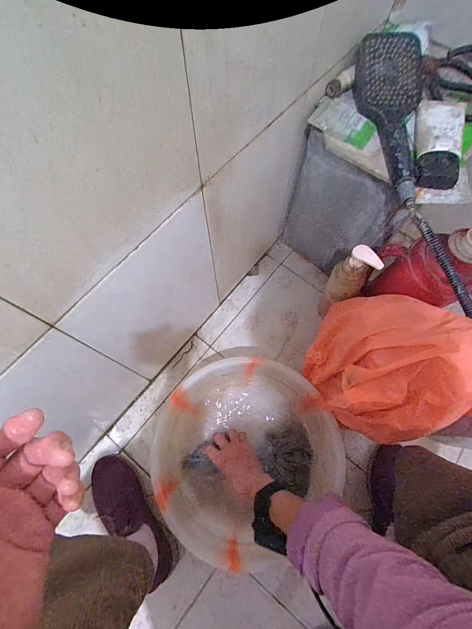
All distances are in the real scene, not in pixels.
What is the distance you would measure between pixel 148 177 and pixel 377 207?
40.7 cm

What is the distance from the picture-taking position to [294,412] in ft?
2.105

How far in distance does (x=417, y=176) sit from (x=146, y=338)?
0.501m

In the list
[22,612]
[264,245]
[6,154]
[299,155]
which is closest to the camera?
[22,612]

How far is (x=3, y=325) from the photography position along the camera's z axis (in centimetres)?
27.6

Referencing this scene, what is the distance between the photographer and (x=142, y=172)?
29.8 centimetres

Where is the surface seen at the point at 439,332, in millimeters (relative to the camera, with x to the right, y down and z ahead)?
(252, 22, 374)

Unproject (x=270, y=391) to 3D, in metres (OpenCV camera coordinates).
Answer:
(0.074, 0.170, 0.659)

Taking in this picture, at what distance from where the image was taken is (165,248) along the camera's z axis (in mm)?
416

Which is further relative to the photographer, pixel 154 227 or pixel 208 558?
pixel 208 558

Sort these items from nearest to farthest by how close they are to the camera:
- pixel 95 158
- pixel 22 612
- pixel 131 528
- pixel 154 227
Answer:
pixel 22 612 < pixel 95 158 < pixel 154 227 < pixel 131 528

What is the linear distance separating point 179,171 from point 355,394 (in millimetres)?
385

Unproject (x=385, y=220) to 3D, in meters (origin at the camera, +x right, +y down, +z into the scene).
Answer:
(0.266, -0.168, 0.538)

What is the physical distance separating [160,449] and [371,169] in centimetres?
59.6

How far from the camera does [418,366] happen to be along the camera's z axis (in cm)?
38.4

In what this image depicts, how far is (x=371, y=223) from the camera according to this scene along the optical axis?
56.4cm

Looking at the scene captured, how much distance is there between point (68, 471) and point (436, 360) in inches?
15.34

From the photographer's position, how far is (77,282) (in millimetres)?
321

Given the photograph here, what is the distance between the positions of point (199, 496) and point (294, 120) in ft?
2.273

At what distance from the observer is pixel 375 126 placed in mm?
486

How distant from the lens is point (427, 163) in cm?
43.7

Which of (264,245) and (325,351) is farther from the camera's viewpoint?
(264,245)

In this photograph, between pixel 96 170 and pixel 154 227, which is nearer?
pixel 96 170
